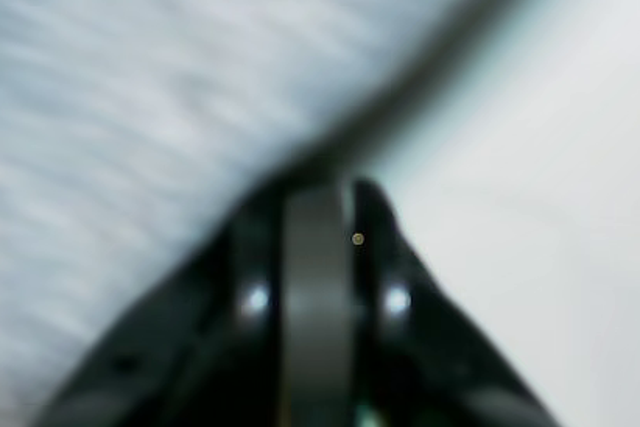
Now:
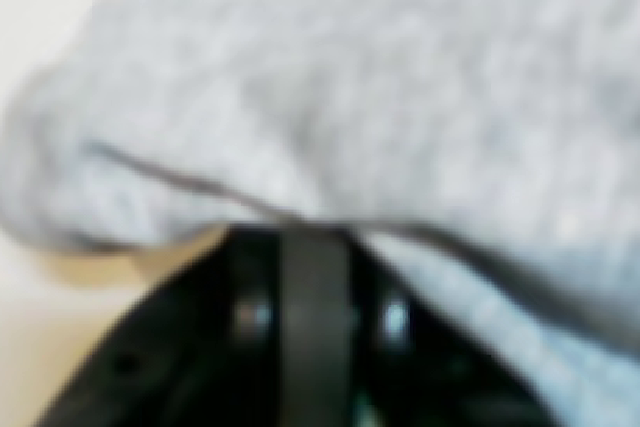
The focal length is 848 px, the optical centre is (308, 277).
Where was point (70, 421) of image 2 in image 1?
on the gripper
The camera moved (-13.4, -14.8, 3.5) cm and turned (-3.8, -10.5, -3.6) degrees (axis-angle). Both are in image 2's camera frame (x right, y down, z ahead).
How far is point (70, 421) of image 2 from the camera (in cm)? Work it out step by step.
In image 1: it moves with the camera, so can't triangulate
Depth ≈ 7.8 cm
